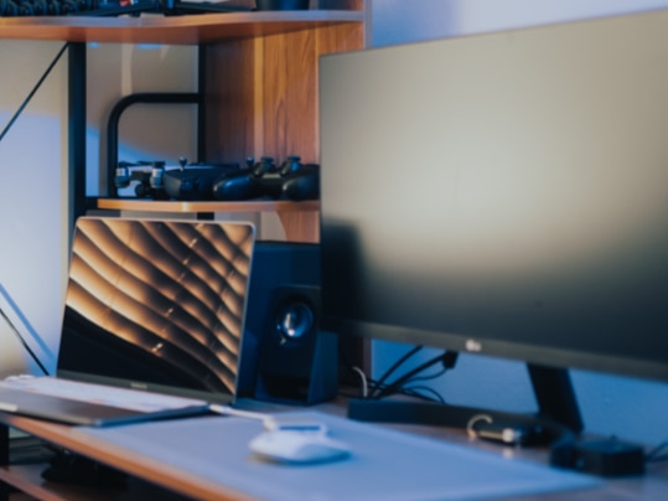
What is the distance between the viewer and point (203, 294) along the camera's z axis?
201 centimetres

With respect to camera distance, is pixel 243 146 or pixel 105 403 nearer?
pixel 105 403

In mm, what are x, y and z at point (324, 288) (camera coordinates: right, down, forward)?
(-15, 57, 1970)

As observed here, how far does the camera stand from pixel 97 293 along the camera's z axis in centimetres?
219

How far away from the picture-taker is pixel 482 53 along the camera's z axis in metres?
1.68

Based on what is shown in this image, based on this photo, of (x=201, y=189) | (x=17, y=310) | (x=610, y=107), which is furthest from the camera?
(x=17, y=310)

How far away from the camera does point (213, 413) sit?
1.89 m

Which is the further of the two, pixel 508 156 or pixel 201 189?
pixel 201 189

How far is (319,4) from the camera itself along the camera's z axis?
241 centimetres

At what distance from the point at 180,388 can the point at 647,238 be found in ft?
2.71

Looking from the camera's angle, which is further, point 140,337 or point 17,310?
point 17,310

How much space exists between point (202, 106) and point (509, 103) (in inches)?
50.6

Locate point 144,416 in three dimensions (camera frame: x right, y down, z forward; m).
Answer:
(-0.26, 0.23, 1.82)

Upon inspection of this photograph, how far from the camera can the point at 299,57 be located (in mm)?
2443

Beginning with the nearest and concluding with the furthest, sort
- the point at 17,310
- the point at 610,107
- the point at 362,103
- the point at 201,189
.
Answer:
the point at 610,107
the point at 362,103
the point at 201,189
the point at 17,310

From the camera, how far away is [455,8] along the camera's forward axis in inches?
85.8

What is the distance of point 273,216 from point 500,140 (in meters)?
1.00

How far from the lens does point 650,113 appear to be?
1448 mm

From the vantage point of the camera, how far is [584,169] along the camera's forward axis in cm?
154

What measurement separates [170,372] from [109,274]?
243 mm

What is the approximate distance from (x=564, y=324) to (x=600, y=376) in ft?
1.13

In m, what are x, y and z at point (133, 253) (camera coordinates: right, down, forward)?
(-0.33, 0.01, 2.14)

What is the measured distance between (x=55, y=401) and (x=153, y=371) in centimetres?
16
